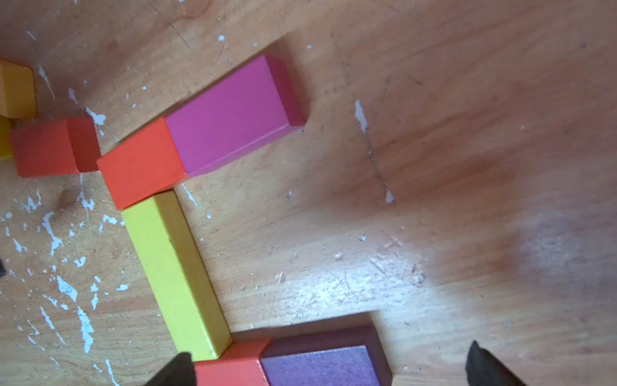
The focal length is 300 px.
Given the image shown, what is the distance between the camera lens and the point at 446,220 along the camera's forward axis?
0.115 meters

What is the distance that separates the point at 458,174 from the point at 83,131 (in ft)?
0.673

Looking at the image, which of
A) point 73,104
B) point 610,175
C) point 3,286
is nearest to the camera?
point 610,175

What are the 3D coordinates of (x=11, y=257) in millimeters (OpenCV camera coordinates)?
(-246, 51, 269)

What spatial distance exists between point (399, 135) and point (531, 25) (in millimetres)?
53

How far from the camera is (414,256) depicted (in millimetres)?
123

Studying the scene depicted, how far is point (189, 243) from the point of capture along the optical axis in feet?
0.563

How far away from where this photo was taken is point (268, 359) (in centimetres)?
15.1

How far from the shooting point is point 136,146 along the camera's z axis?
160 millimetres

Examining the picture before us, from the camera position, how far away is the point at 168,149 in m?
0.150

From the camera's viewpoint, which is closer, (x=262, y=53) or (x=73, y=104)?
(x=262, y=53)

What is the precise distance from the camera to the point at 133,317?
0.216 m

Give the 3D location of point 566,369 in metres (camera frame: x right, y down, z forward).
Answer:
(0.099, 0.063, 0.106)

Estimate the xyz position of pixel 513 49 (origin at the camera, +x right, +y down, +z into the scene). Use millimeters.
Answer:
(69, -45, 95)

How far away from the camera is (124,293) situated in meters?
0.215

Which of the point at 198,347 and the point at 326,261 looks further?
the point at 198,347

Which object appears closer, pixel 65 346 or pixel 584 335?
pixel 584 335

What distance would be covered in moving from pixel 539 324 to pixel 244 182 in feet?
0.456

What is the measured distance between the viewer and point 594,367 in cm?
10.2

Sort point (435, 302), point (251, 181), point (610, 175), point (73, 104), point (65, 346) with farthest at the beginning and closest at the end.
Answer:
point (65, 346), point (73, 104), point (251, 181), point (435, 302), point (610, 175)

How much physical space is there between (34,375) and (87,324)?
0.122 m

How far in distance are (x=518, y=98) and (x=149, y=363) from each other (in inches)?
10.30

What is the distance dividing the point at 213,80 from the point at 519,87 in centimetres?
13.0
